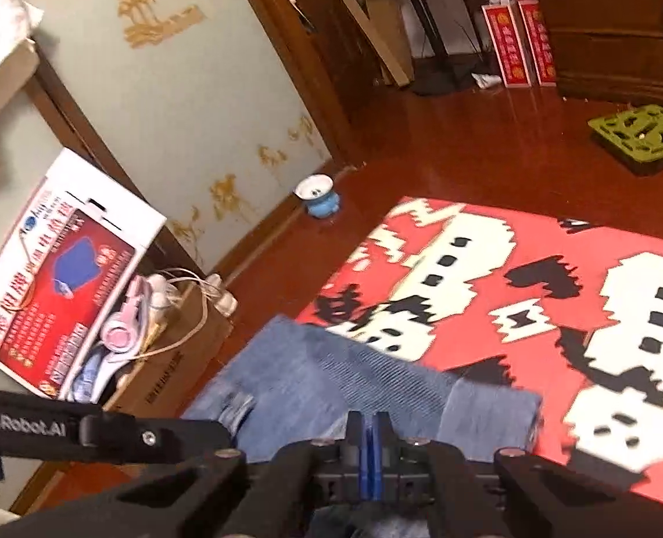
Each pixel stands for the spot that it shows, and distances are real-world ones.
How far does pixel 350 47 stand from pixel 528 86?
3.432 feet

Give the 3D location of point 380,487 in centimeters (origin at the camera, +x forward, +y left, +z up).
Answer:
(9.1, -1.1, -5.1)

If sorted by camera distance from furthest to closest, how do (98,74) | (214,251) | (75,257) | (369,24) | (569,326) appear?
(369,24)
(214,251)
(98,74)
(75,257)
(569,326)

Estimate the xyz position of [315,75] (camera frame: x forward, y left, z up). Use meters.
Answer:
(1.522, 0.071, 0.736)

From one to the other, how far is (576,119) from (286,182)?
109.1 cm

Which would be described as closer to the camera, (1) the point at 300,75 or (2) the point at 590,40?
(2) the point at 590,40

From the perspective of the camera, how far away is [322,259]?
121.3cm

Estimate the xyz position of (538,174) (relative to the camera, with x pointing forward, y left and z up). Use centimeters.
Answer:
(108.6, -56.8, 27.7)

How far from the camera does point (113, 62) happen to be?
3.630 ft

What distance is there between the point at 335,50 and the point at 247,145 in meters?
0.99

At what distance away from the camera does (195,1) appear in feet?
4.03

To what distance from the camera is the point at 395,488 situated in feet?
0.29

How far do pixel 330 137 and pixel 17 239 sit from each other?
1.22 m

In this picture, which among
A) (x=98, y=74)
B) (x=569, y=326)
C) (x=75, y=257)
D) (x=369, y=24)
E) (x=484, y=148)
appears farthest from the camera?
(x=369, y=24)

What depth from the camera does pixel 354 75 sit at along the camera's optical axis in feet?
7.25

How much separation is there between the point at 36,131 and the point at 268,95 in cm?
84.2

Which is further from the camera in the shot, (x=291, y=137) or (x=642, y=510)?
(x=291, y=137)

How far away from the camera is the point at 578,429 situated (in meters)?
0.14

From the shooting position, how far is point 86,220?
96.3cm

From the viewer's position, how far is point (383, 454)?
9.9 cm

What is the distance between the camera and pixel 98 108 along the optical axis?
1106 millimetres

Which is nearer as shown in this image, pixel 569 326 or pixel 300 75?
pixel 569 326

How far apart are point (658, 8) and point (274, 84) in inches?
53.76
